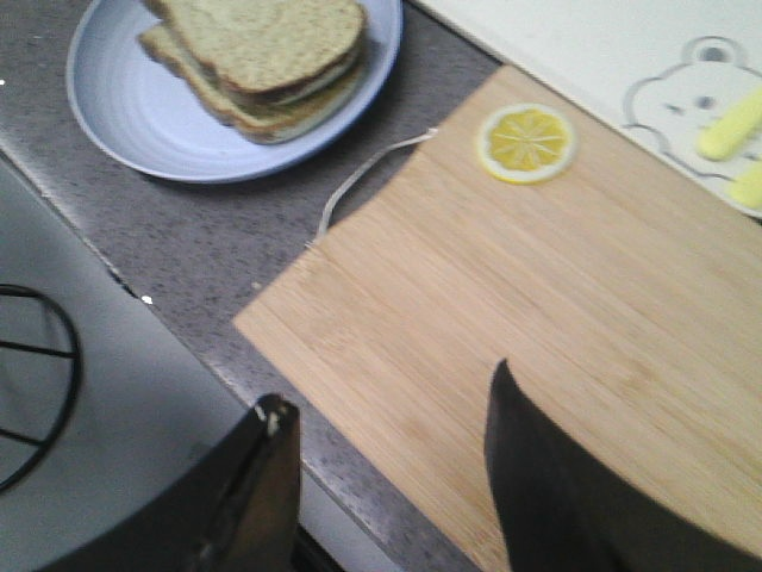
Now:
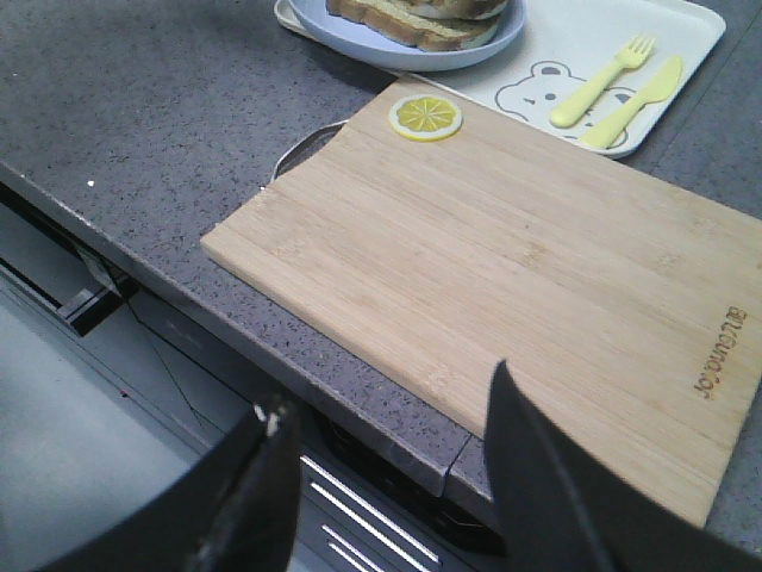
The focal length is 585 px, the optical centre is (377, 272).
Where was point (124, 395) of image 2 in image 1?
hidden
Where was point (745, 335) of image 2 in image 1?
out of view
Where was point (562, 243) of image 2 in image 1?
[678, 370]
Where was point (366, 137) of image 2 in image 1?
[443, 173]
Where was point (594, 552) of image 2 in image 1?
on the gripper
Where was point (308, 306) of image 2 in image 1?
[350, 427]
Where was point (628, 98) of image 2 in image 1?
out of view
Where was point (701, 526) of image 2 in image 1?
out of view
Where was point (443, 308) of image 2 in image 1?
hidden
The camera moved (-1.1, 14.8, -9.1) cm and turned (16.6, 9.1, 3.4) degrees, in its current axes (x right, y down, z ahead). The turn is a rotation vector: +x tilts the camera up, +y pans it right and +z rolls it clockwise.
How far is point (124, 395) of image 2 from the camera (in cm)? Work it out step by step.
Same point in image 1: hidden, so can't triangulate
Depth ≈ 121.4 cm
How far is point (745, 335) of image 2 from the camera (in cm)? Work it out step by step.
Same point in image 1: out of view, so can't triangulate
Depth ≈ 34.2 cm
